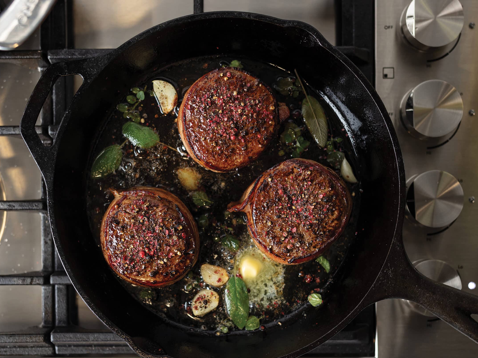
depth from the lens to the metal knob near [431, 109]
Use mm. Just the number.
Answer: 350
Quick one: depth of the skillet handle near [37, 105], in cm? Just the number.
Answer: 34.1
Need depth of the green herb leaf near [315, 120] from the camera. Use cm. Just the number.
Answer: 39.5
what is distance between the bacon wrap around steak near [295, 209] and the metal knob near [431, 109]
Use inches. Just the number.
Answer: 5.1
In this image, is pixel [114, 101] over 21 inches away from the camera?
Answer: no
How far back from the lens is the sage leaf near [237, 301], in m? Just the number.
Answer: 0.391
